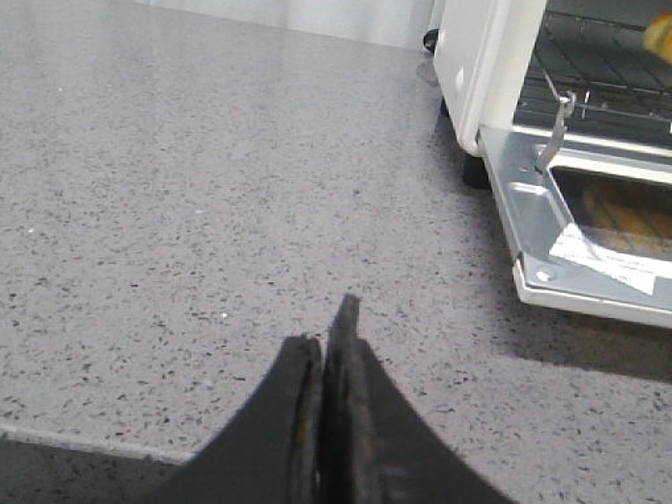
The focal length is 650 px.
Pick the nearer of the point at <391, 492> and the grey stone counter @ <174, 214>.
The point at <391, 492>
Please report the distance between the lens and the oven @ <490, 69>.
34.7 cm
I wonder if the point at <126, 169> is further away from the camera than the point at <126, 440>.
Yes
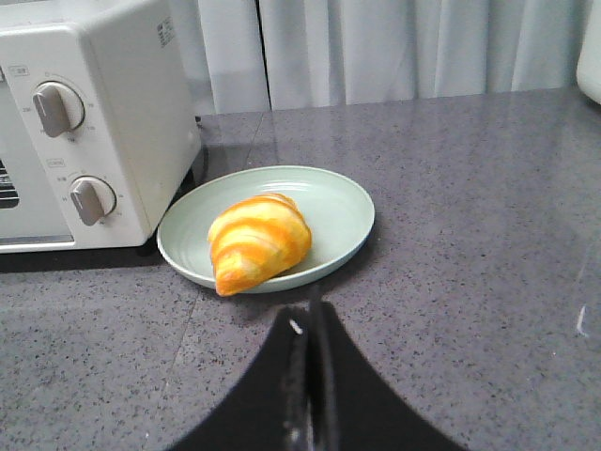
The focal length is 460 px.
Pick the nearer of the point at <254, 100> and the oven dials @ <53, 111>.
The oven dials @ <53, 111>
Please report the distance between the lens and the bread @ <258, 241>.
33.2 cm
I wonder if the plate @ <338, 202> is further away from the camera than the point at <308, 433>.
Yes
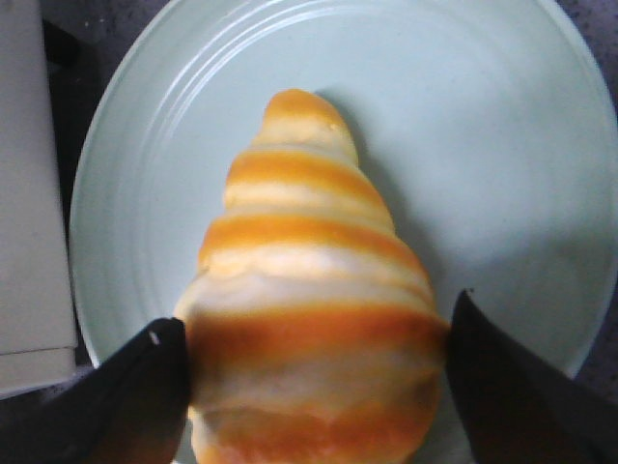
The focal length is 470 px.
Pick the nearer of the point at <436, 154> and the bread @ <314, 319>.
The bread @ <314, 319>
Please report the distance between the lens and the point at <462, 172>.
16.1 cm
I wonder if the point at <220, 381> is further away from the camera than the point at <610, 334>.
No
